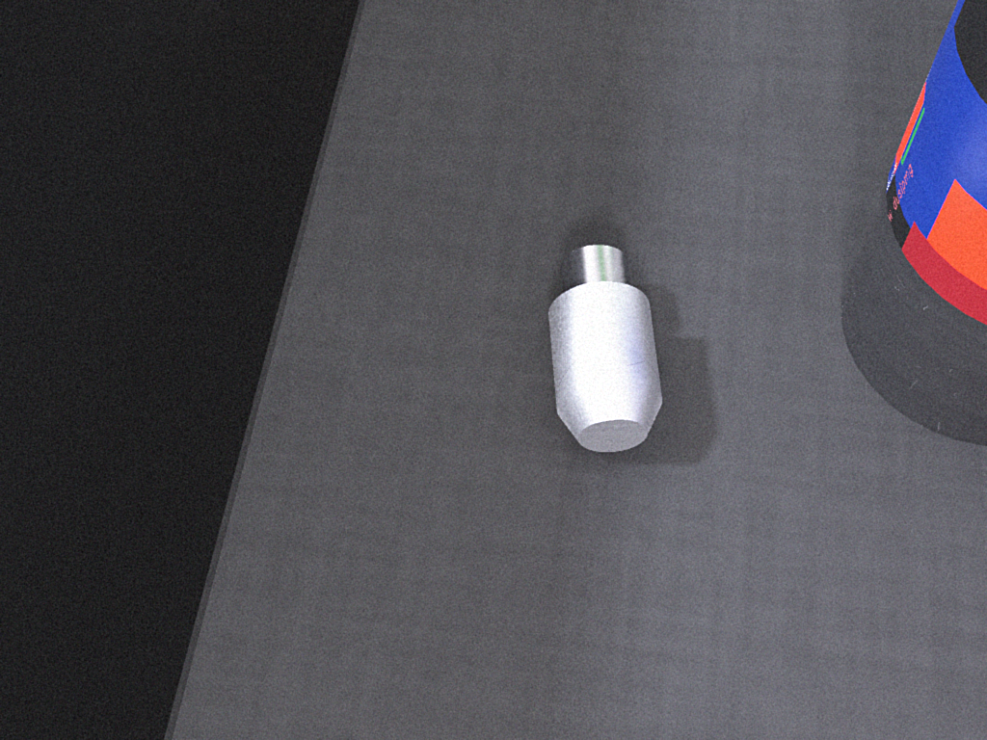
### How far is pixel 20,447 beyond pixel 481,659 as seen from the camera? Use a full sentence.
Pixel 20,447 sits deeper in the scene than pixel 481,659, by 55 mm.

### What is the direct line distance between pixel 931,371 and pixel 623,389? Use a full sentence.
The segment joining pixel 931,371 and pixel 623,389 has a length of 62 mm.

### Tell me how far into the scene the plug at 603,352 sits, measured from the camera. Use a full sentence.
The plug at 603,352 lies at roughly 266 mm from the camera.

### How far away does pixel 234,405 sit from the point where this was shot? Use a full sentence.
Seen from the camera, pixel 234,405 lies at a depth of 498 mm.

